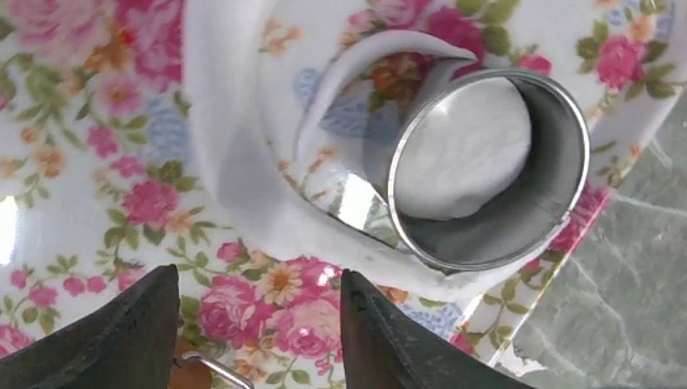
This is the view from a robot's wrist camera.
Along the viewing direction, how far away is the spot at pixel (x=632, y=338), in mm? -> I'd estimate 255 mm.
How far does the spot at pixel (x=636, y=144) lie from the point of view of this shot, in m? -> It's roughly 0.201 m from the lens.
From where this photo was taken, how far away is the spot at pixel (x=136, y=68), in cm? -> About 16.5 cm.
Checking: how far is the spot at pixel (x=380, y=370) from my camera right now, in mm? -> The depth is 87 mm.
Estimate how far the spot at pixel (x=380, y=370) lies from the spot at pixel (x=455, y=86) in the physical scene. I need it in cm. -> approx 10.4 cm
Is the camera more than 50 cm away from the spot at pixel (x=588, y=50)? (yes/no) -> no
